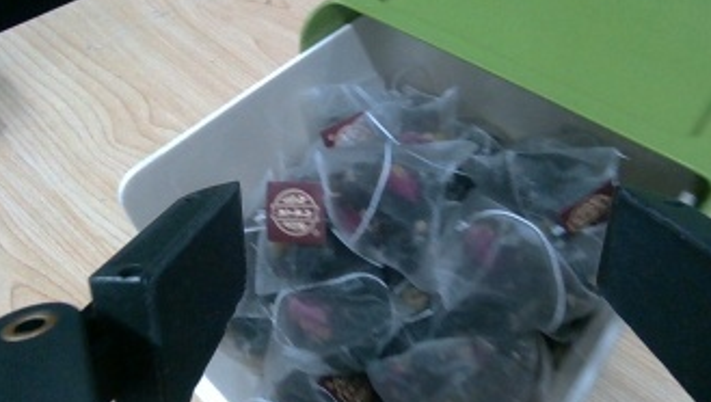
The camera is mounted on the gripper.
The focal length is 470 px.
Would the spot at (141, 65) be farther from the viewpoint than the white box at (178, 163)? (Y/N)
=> Y.
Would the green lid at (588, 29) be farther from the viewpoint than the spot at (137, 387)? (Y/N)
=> Y.
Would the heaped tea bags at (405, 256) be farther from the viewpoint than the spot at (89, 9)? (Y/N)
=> N.
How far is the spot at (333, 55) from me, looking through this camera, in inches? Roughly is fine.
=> 7 inches.
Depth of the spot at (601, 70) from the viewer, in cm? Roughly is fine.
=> 15 centimetres.
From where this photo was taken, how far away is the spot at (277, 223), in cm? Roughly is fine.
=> 15 centimetres.
